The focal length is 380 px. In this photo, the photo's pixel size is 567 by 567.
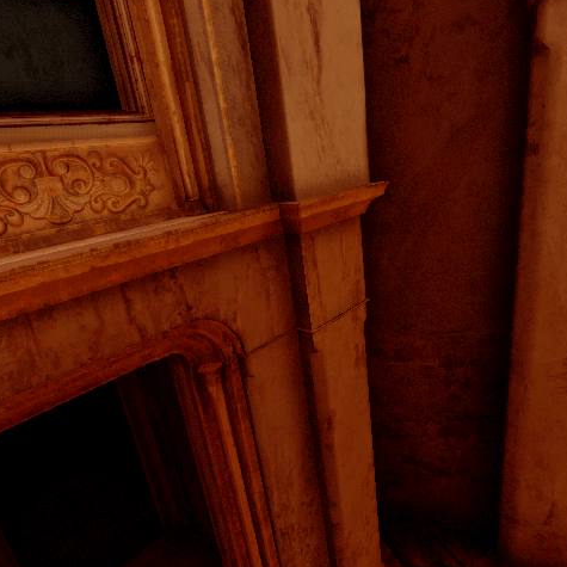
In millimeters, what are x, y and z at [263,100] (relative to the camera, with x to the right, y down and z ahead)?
(-116, -1074, 2282)

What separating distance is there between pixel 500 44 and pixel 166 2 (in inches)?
105

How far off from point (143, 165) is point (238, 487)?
2.33 metres

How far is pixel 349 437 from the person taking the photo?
3.26 m

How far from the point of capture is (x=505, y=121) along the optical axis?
10.7 feet

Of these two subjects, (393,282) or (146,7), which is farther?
(393,282)

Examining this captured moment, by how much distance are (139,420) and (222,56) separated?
4.08 meters

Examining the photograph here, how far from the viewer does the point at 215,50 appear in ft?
6.78

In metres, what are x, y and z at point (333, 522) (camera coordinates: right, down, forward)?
(0.45, 2.14, 3.36)

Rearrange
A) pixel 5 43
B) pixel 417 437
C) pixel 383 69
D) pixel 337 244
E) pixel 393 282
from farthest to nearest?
pixel 417 437 > pixel 393 282 > pixel 383 69 > pixel 337 244 > pixel 5 43

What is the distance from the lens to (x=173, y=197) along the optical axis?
2.31m

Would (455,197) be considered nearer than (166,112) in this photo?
No

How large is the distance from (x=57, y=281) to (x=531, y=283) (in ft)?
11.7

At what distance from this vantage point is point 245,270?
244cm

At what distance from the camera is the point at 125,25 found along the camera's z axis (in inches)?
79.9

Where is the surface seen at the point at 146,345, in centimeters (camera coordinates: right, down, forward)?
(-77, 35, 218)

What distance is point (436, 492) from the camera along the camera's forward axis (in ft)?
15.8

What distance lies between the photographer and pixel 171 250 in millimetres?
1966

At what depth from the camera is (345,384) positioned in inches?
123

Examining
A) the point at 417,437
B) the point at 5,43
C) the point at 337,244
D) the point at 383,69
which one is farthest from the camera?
the point at 417,437

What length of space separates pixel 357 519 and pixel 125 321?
3010 mm

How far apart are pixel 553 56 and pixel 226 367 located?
3.24 metres

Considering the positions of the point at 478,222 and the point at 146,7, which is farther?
the point at 478,222
